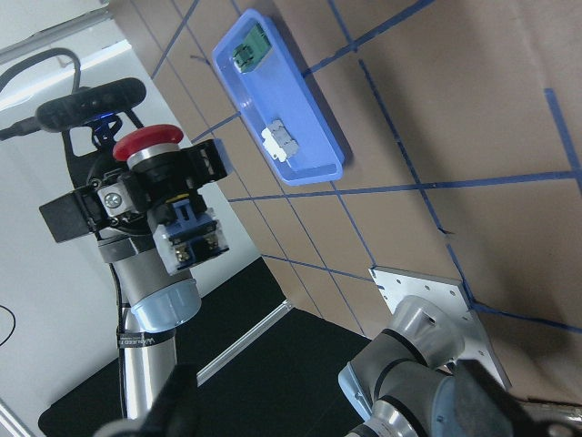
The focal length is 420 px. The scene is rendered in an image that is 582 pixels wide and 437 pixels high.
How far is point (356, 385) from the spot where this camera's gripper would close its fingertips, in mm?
648

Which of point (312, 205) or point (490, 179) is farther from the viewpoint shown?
point (312, 205)

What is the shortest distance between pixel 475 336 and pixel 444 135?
15.86 inches

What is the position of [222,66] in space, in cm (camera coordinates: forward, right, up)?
(91.0, -15.2, 32.6)

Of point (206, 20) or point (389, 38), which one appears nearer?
point (389, 38)

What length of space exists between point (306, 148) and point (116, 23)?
0.91 metres

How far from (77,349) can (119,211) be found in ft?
7.16

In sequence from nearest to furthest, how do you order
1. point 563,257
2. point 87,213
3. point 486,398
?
point 486,398 → point 87,213 → point 563,257

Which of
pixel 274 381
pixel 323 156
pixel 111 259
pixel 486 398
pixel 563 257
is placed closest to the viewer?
pixel 486 398

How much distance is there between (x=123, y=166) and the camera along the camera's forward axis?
12.83 inches

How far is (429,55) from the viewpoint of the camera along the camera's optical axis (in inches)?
20.47

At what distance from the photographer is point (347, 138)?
0.75m

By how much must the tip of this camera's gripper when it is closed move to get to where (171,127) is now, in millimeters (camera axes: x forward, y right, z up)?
(72, -78, 107)

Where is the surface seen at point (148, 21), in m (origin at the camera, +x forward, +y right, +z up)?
(1.127, -0.385, 0.526)

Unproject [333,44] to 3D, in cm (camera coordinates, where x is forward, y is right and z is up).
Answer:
(63.8, 6.1, 26.3)

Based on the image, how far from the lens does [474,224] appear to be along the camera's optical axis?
0.63 meters

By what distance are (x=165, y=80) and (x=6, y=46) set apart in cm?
49.6

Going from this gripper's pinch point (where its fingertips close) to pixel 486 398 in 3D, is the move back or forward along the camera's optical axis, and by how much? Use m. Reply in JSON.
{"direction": "back", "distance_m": 0.039}

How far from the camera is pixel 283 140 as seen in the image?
0.89 m

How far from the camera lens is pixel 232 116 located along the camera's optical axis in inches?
41.91

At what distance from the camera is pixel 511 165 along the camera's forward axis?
51.9 centimetres

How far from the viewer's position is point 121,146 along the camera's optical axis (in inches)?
8.87

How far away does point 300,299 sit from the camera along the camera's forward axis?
4.902ft

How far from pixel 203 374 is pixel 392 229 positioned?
1.15m

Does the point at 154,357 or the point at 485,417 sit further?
the point at 154,357

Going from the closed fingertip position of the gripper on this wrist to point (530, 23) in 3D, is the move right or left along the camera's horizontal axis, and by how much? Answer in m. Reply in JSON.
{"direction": "right", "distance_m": 0.220}

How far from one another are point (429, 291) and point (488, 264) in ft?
0.56
